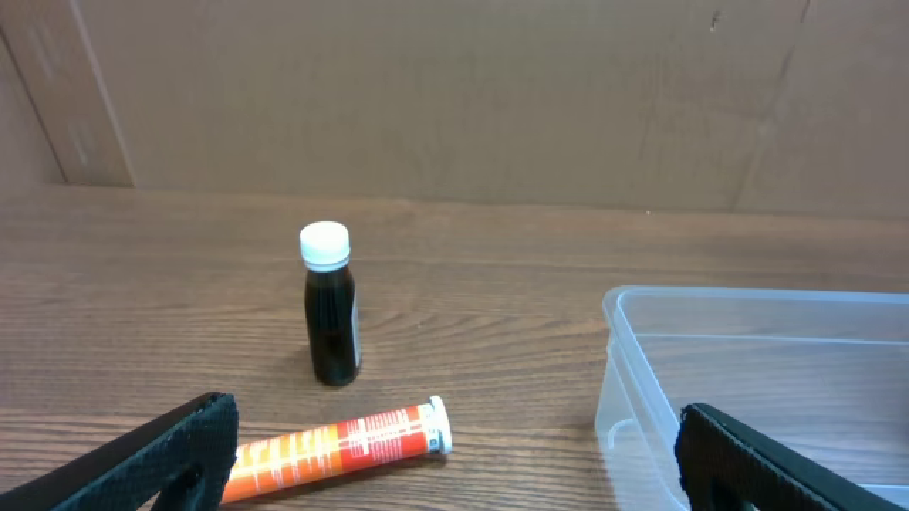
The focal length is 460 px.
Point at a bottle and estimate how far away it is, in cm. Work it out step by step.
Pixel: (330, 298)
Endpoints: (306, 306), (356, 301)
Size in pixels = sqrt((356 - 306)**2 + (306 - 301)**2) = 50 px
Physical size ~ 3.1 cm
Depth = focal length * physical size / size in pixels = 460 * 3.1 / 50 = 28.5 cm
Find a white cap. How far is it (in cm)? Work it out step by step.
Pixel: (323, 234)
Endpoints: (302, 249), (348, 243)
Size in pixels = sqrt((348 - 302)**2 + (249 - 243)**2) = 46 px
Physical size ~ 2.8 cm
Depth = focal length * physical size / size in pixels = 460 * 2.8 / 46 = 28.0 cm
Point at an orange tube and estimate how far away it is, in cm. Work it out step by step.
Pixel: (289, 460)
Endpoints: (327, 426), (337, 473)
Size in pixels = sqrt((337 - 327)**2 + (473 - 426)**2) = 48 px
Physical size ~ 2.6 cm
Depth = focal length * physical size / size in pixels = 460 * 2.6 / 48 = 24.9 cm
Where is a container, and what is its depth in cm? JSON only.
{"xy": [790, 356], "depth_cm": 29.4}
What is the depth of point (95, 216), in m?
0.54
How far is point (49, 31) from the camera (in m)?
0.52
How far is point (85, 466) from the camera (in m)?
0.06
